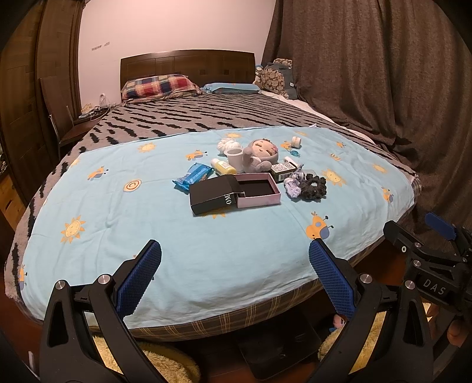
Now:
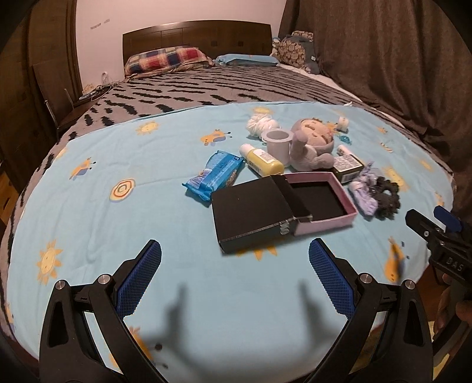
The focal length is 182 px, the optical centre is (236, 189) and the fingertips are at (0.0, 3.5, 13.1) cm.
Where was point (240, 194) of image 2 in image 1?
[205, 184]
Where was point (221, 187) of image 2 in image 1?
[195, 182]
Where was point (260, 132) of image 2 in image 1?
[225, 150]
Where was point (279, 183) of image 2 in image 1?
[229, 178]
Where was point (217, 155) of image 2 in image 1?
[195, 165]
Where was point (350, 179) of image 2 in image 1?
[285, 177]
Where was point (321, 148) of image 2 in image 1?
[266, 158]
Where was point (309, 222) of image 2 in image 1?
[244, 197]
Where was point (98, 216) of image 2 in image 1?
[114, 201]
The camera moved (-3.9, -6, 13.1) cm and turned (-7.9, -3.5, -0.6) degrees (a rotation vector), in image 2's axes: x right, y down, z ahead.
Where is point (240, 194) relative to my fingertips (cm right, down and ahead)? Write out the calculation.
In image 1: (205, 184)
Lens distortion: small
Corrected for the turn = (205, 184) rotated by (7.9, 3.5, 0.6) degrees = (216, 159)
Parallax in y = 159 - 194 = -35 px
Pixels from centre = 159 - 189 = -30 px
Depth = (focal length · move down - pixels from centre · move ahead) / parallax = (182 · (-6) - (-30) · 13.1) / (-35) = (-1092 - (-393)) / (-35) = -699 / (-35) = 20.0 cm
Right of the camera = (x - centre x) · depth / focal length = (240 - 236) · 20.0 / 182 = 0.4 cm
Down from the camera = (y - centre y) · depth / focal length = (194 - 189) · 20.0 / 182 = 0.5 cm
From the fingertips = (right, down, depth) - fingertips = (0.4, 0.5, 20.0) - (0.0, 3.5, 13.1) = (0.4, -3.0, 6.9) cm
Would closing now pinch that exact spot? no
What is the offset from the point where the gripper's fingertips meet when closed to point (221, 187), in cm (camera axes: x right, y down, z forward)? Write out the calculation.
In image 1: (195, 182)
Lens distortion: small
Corrected for the turn = (195, 182) rotated by (7.9, 3.5, 0.6) degrees = (206, 156)
Parallax in y = 156 - 187 = -31 px
Pixels from centre = 156 - 189 = -33 px
Depth = (focal length · move down - pixels from centre · move ahead) / parallax = (182 · (-6) - (-33) · 13.1) / (-31) = (-1092 - (-432.3)) / (-31) = -659.7 / (-31) = 21.3 cm
Right of the camera = (x - centre x) · depth / focal length = (221 - 236) · 21.3 / 182 = -1.8 cm
Down from the camera = (y - centre y) · depth / focal length = (187 - 189) · 21.3 / 182 = -0.2 cm
From the fingertips = (right, down, depth) - fingertips = (-1.8, -0.2, 21.3) - (0.0, 3.5, 13.1) = (-1.8, -3.7, 8.2) cm
Would closing now pinch that exact spot? no
